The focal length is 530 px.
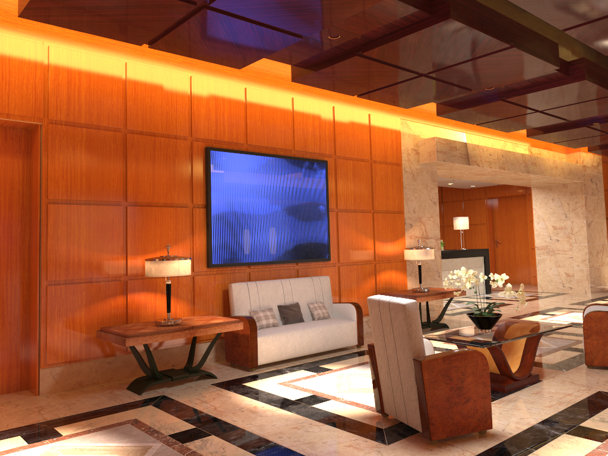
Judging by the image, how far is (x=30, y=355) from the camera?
522 centimetres

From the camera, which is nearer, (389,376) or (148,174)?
(389,376)

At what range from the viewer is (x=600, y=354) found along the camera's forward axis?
5385 millimetres

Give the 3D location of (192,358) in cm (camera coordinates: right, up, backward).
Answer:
(-119, -161, -559)

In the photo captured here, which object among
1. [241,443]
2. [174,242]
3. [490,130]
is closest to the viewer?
[241,443]

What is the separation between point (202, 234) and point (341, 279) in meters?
2.40

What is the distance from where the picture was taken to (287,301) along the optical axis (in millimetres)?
6651

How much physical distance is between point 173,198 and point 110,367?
194 centimetres

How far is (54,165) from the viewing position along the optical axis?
524 cm

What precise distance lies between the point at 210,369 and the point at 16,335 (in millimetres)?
2018

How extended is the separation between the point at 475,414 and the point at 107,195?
13.5ft

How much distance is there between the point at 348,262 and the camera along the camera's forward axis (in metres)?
7.89

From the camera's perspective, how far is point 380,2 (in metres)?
4.20

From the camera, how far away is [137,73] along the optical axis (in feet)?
19.3

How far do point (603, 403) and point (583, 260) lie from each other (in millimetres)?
9737

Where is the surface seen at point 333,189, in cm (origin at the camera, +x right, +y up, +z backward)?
(43, 25, -776)

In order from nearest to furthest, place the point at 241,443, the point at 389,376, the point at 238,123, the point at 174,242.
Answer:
the point at 241,443, the point at 389,376, the point at 174,242, the point at 238,123

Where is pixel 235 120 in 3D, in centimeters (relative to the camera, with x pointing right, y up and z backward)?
(-87, 110, -671)

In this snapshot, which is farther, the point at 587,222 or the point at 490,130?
the point at 587,222

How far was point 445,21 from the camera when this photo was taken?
15.1 ft

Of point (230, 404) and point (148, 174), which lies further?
point (148, 174)

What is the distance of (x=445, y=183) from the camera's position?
14.4 meters

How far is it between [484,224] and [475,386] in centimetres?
1361
